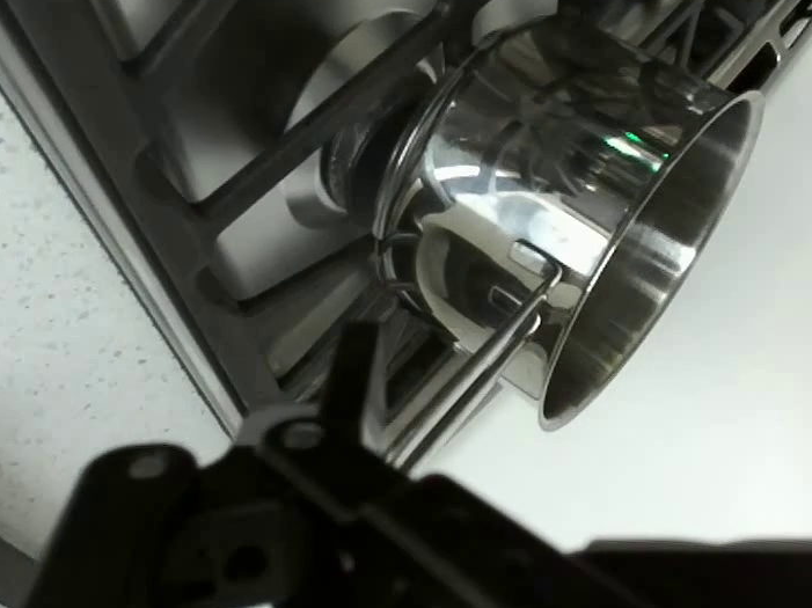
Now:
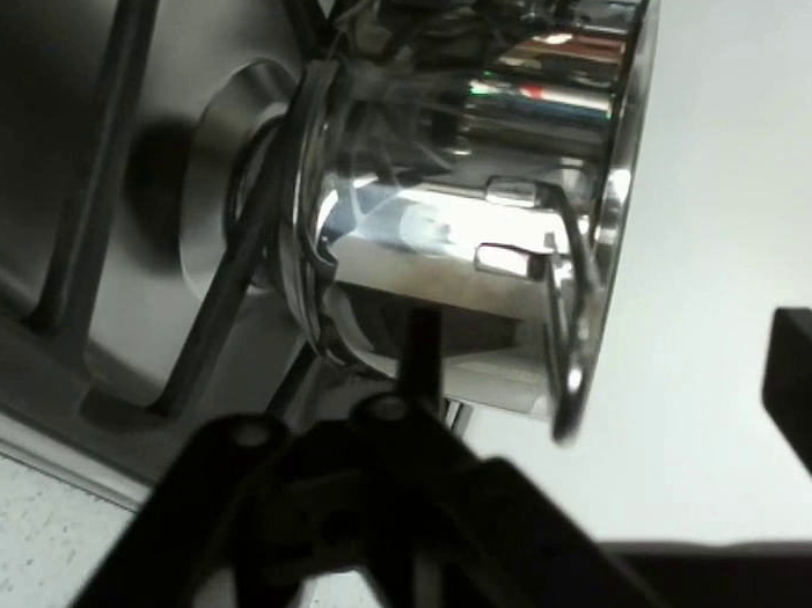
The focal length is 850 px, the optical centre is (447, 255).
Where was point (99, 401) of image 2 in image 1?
[149, 170]
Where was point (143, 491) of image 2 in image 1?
[159, 292]
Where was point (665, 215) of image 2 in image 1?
[740, 326]
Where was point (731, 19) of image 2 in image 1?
out of view
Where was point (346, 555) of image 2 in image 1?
on the gripper
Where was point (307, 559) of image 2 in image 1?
on the gripper
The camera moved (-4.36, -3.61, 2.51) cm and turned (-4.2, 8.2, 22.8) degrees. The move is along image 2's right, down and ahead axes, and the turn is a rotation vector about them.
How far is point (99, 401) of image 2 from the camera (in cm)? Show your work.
In image 1: (149, 170)
Lens distortion: small
Corrected for the turn = (149, 170) rotated by (4.2, -8.2, -22.8) degrees = (-18, 257)
Disparity in y = 257 - 401 = -144 px
Pixels from centre = 257 - 255 = 2 px
Depth = (focal length * move down - pixels from centre * move ahead) / disparity = (850 * (-3.61) - 2 * 2.51) / (-144) = (-3068.5 - 5.02) / (-144) = -3073.52 / (-144) = 21.3 cm
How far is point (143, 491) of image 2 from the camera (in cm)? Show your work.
In image 1: (159, 292)
Lens distortion: small
Corrected for the turn = (159, 292) rotated by (4.2, -8.2, -22.8) degrees = (48, 371)
Disparity in y = 371 - 491 = -120 px
Pixels from centre = 371 - 255 = 116 px
Depth = (focal length * move down - pixels from centre * move ahead) / disparity = (850 * (-3.61) - 116 * 2.51) / (-120) = (-3068.5 - 291.16) / (-120) = -3359.66 / (-120) = 28.0 cm
